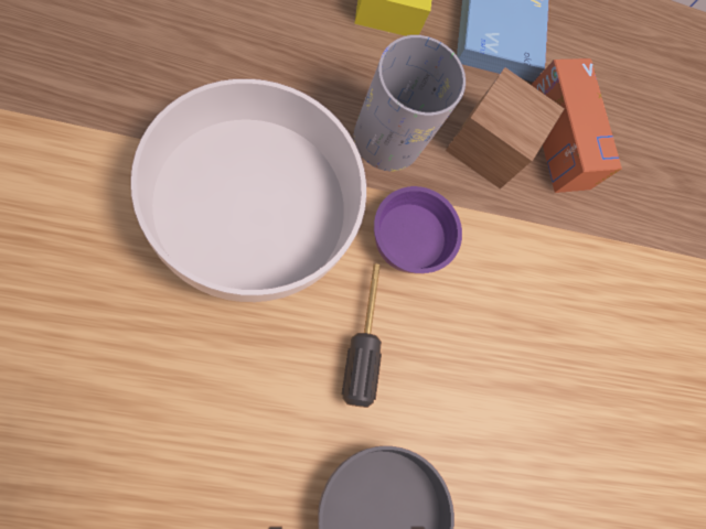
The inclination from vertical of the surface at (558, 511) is 90°.
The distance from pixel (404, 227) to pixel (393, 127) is 7 centimetres.
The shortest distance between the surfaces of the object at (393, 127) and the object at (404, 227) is 2 centimetres.
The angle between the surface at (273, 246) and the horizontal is 0°.
